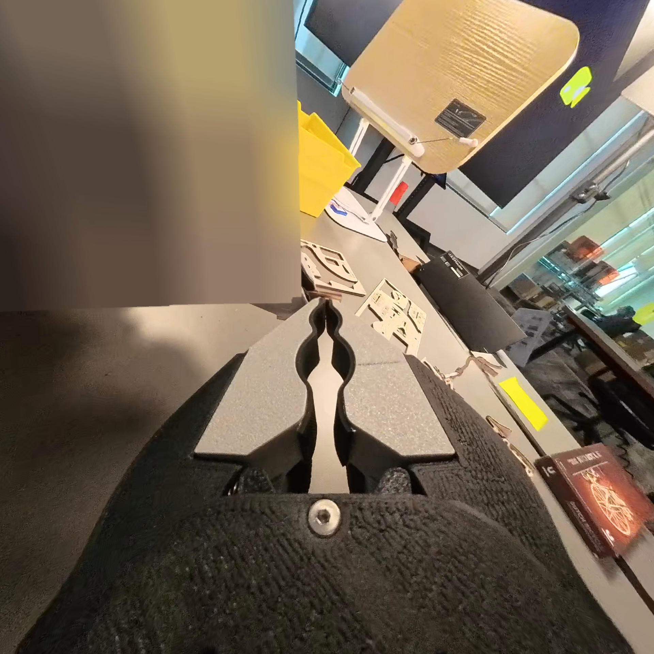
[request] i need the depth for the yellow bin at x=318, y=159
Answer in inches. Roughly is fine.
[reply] 15
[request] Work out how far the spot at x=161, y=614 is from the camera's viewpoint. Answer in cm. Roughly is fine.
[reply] 4
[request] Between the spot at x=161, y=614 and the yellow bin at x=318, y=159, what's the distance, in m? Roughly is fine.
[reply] 0.43
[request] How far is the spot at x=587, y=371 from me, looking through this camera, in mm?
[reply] 3926
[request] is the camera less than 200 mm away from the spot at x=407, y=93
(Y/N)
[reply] N.
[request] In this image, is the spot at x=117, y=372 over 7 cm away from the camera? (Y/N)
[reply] Y.
